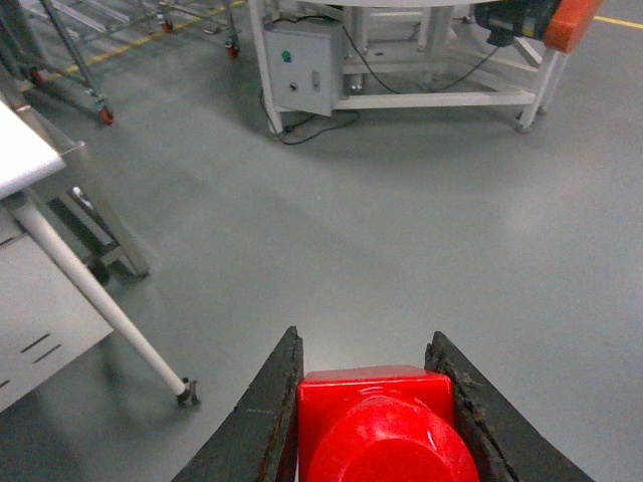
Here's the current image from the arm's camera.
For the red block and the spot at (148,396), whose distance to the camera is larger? the spot at (148,396)
